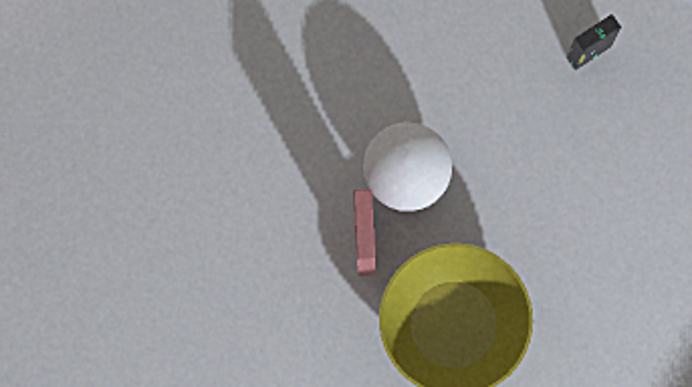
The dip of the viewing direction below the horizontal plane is 80°.
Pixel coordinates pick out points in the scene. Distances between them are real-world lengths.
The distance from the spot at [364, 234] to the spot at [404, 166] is 5.7cm.
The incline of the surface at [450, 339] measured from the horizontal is 0°.
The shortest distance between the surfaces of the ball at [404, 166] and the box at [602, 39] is 10.3cm.
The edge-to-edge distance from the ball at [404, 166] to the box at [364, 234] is 0.4cm.
